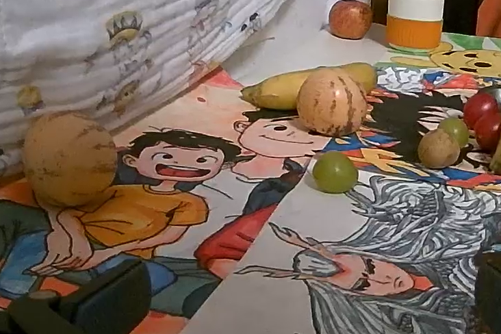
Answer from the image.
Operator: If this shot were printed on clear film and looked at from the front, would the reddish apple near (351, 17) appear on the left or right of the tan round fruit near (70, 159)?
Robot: Right.
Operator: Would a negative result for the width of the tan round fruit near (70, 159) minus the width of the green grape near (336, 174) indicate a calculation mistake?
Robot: Yes.
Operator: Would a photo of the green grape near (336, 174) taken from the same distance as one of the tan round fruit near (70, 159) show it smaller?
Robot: Yes.
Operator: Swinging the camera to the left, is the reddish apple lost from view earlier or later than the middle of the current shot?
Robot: Earlier.
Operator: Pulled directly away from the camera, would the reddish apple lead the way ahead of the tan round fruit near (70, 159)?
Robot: Yes.
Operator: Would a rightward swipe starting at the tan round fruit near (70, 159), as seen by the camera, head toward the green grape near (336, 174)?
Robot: Yes.
